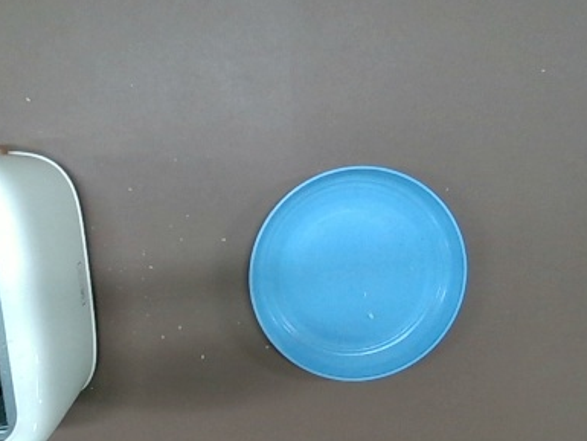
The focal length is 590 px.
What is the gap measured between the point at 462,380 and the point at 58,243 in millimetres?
403

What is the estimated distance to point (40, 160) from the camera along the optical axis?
0.491m

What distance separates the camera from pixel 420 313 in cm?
56.8

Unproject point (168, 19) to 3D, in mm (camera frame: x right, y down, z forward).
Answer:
(-111, -177, 524)

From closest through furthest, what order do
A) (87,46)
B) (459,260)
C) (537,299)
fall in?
(87,46)
(459,260)
(537,299)

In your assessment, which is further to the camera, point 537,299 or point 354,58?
point 537,299

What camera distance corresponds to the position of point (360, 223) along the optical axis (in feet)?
1.820

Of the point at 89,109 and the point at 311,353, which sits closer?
the point at 89,109

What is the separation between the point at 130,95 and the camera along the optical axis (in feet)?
1.727

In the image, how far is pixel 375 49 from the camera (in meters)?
0.549

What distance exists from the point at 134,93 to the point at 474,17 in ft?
1.017

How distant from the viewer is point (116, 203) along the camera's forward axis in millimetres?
533

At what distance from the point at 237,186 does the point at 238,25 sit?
142 millimetres

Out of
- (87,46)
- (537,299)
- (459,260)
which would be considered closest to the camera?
(87,46)

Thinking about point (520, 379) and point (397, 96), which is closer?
point (397, 96)

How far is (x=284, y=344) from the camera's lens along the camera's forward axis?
549mm

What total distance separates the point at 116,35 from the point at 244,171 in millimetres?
164

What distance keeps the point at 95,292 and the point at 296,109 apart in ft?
0.826

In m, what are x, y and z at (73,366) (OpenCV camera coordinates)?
(-0.179, 0.119, 0.459)

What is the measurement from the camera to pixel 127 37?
1.711ft

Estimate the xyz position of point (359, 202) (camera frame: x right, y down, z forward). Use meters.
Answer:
(0.058, -0.016, 0.551)

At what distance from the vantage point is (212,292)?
552mm

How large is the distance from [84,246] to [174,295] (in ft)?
0.310
